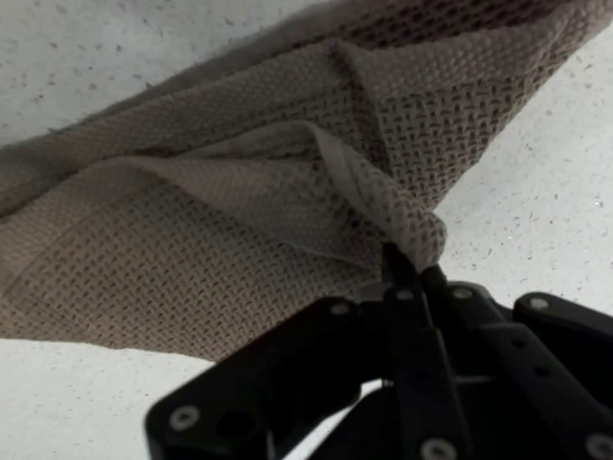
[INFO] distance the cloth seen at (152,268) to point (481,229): 155 mm
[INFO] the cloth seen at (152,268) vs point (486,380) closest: point (486,380)
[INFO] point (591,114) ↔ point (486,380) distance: 144 mm
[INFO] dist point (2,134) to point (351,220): 139 mm
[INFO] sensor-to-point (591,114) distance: 186 mm
